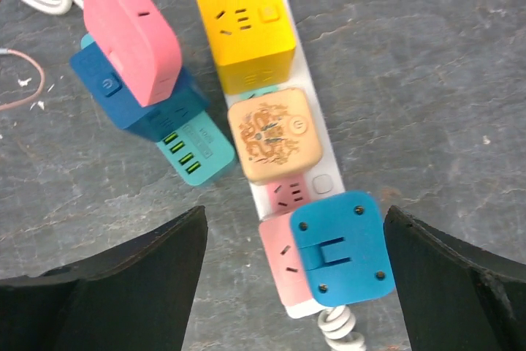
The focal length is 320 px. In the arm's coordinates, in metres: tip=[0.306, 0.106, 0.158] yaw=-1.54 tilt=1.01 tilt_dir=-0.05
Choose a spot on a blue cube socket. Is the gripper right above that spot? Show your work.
Blue cube socket: pixel (337, 232)
Going straight down, the gripper lands at: (284, 212)
Offset right in the image ≈ 0.030 m
Offset up in the image ≈ -0.012 m
Image right, in the arm's axes = (cos(yaw), sin(yaw)) = (cos(-1.54), sin(-1.54)) = (0.031, -1.000)
Image up, in the arm's axes = (-sin(yaw), cos(yaw)) = (1.000, 0.031)
Move = offset right · image right + offset up · image up = 0.030 · (0.031, -1.000) + (-0.012) · (1.000, 0.031) = (-0.011, -0.030) m
New position = tip + move = (0.306, 0.106) + (-0.011, -0.030) = (0.295, 0.076) m
Length of the move = √((-0.011)² + (-0.030)²) = 0.032 m
Lined up (within 0.02 m)? 0.032 ≥ 0.02, so no
